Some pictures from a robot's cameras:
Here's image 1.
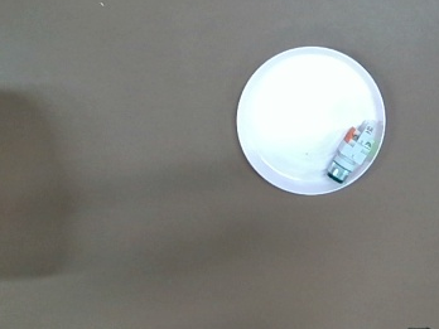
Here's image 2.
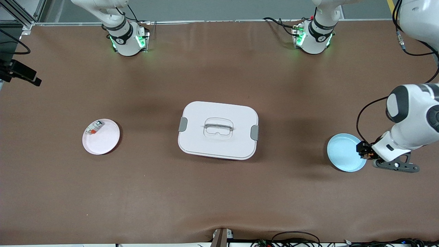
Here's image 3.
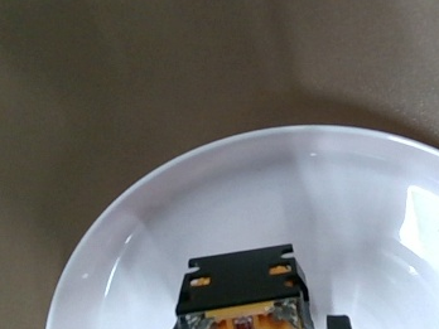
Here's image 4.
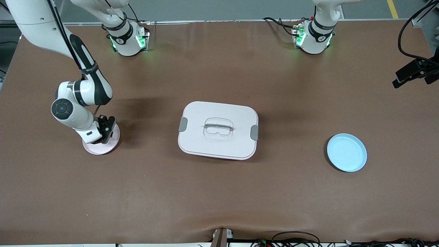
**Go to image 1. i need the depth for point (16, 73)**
669 mm

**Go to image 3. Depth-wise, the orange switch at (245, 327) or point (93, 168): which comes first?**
the orange switch at (245, 327)

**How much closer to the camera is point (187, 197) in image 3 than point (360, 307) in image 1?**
480 mm

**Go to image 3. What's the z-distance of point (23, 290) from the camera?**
193 mm

